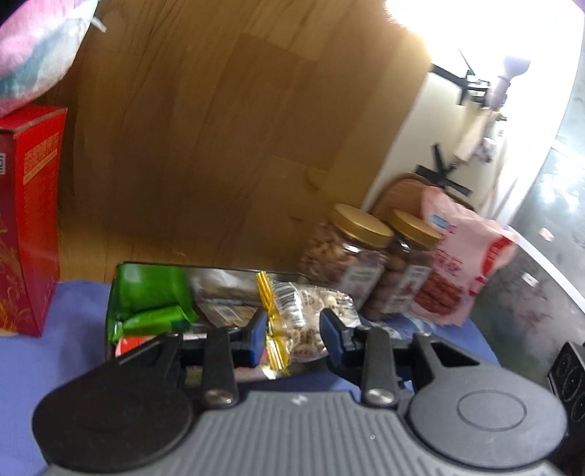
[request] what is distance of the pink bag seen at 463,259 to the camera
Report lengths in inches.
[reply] 16.7 inches, roughly.
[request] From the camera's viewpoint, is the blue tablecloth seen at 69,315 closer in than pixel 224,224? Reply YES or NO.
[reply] YES.
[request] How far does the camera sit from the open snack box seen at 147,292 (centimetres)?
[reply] Roughly 22.6 centimetres.
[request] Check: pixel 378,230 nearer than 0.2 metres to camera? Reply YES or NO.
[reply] NO.
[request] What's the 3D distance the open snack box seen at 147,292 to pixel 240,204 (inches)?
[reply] Roughly 6.3 inches.
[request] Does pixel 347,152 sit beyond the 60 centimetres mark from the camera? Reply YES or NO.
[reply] NO.
